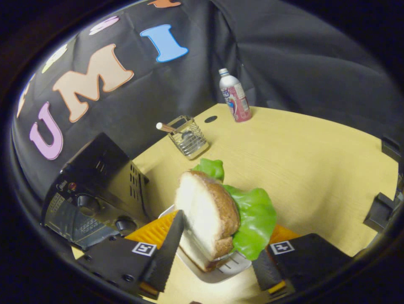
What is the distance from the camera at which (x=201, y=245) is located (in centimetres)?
9.0

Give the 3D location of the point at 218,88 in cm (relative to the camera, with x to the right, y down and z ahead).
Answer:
(8.2, -38.9, 66.7)

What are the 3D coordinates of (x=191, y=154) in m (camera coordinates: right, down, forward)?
(-0.028, 0.008, 0.349)

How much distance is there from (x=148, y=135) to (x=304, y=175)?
0.618 meters

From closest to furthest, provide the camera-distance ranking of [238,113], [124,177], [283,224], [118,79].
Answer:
1. [283,224]
2. [124,177]
3. [238,113]
4. [118,79]

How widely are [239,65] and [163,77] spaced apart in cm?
48.0

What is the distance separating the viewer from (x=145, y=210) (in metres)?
0.236

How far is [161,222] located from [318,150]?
286mm

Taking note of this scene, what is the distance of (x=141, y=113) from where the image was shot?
1.824ft

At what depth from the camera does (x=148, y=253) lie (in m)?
0.052

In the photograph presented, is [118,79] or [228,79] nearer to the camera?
[228,79]

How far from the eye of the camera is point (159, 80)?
20.73 inches

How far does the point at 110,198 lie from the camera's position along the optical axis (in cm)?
15.5

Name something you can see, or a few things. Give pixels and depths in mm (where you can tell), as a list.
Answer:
- sandwich [210,215]: 82 mm
- white tray [219,272]
- toaster oven [95,198]

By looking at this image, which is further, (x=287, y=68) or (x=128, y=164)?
(x=287, y=68)

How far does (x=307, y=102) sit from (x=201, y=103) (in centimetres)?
56.6

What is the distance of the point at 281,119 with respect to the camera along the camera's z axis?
32.2 centimetres

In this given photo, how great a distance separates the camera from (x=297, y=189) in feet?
0.541
